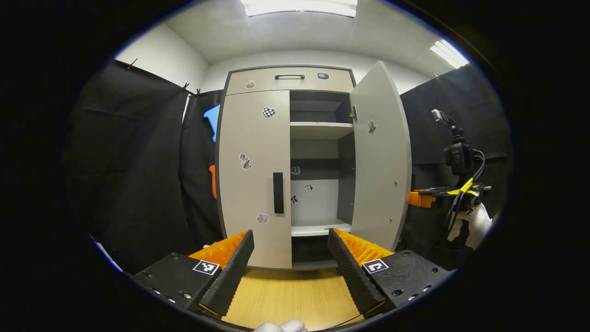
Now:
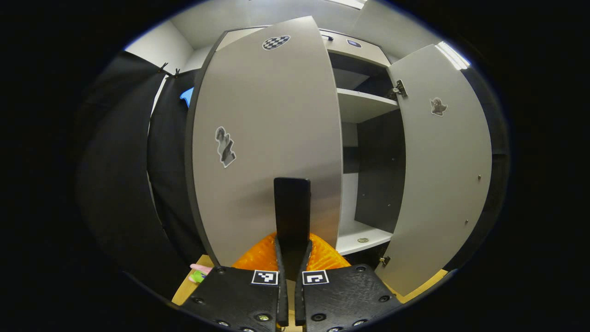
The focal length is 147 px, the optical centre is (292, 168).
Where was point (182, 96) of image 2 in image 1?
[205, 114]
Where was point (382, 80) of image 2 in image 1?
[347, 107]
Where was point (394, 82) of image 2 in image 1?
[352, 107]
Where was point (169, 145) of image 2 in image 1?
[197, 154]
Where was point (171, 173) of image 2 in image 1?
[199, 175]
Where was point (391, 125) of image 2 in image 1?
[351, 142]
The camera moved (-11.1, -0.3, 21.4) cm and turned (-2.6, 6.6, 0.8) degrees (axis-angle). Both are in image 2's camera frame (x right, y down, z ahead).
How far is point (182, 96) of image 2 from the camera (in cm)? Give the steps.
In image 1: (205, 114)
Lens distortion: too large to triangulate
Depth by eye ~ 50.8 cm
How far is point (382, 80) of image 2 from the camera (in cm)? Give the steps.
In image 1: (347, 107)
Lens distortion: too large to triangulate
Depth by eye ~ 29.6 cm
